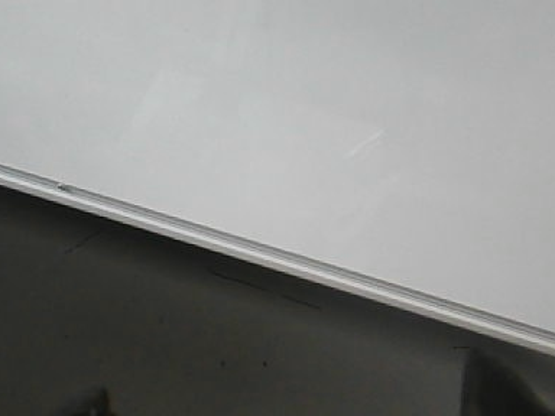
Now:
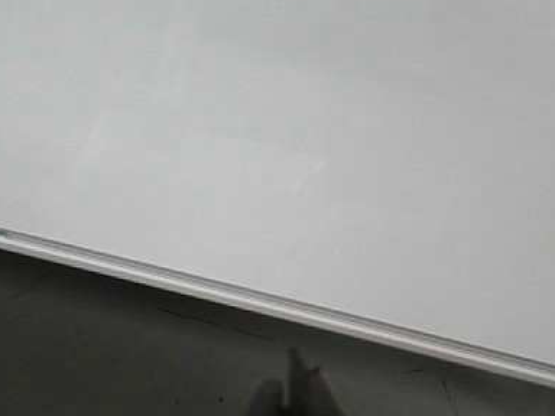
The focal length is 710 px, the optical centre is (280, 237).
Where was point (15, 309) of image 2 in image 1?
[68, 264]
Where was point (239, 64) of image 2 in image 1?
[309, 25]
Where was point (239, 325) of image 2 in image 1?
[286, 292]
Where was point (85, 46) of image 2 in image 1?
[154, 3]
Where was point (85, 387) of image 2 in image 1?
[133, 344]
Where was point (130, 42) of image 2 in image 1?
[199, 0]
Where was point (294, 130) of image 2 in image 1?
[362, 97]
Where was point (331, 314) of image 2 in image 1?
[388, 287]
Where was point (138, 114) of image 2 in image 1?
[203, 75]
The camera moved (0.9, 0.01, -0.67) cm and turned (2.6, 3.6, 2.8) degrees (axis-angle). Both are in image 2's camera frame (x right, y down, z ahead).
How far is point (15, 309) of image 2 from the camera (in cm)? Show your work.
In image 1: (68, 264)
Lens distortion: small
Corrected for the turn = (68, 264) rotated by (-2.6, -3.6, -2.8) degrees = (20, 309)
Disparity in x = 20 - 15 = 5 px, too small to triangulate
Estimated depth ≈ 118.9 cm
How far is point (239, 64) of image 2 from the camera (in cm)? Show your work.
In image 1: (309, 25)
Lens distortion: small
Corrected for the turn = (309, 25) rotated by (-2.6, -3.6, -2.8) degrees = (255, 60)
Disparity in x = 255 - 239 = 16 px
Pixels from centre = 255 - 280 = -25 px
Depth = (focal length · move right - pixels from centre · move ahead) / disparity = (710 · 0.9 - (-25) · (-0.67)) / 16 = (639 - 16.75) / 16 = 622.25 / 16 = 38.9 cm
